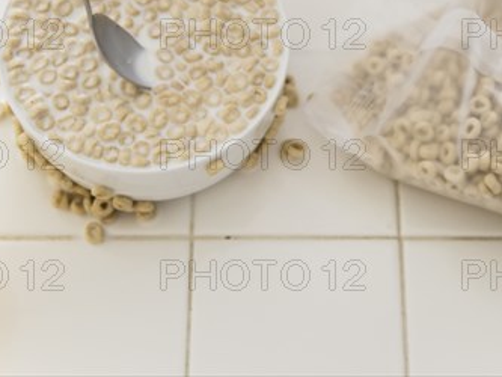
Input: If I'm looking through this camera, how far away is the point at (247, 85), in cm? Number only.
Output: 80.9
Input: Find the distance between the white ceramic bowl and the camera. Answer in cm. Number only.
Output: 77.8
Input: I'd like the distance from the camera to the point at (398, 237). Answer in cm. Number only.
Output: 82.3
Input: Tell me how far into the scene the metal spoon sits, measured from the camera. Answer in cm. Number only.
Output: 81.1
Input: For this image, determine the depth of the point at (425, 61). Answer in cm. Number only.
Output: 81.9
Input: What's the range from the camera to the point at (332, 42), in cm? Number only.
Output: 87.5
